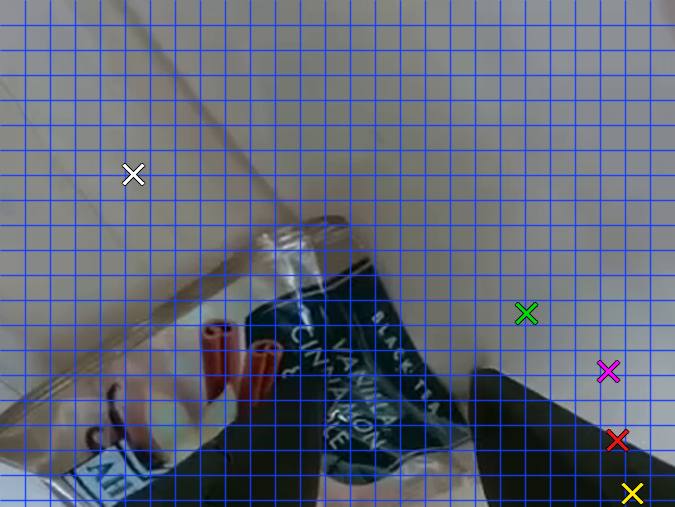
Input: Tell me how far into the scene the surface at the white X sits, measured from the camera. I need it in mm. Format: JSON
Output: {"estimate_mm": 87}
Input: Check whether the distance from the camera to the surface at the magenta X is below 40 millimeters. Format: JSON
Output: {"estimate": false}
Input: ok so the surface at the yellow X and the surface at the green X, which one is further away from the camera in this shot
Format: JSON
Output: {"estimate": "surface at the green X"}
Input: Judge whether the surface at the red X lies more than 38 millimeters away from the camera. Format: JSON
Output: {"estimate": true}
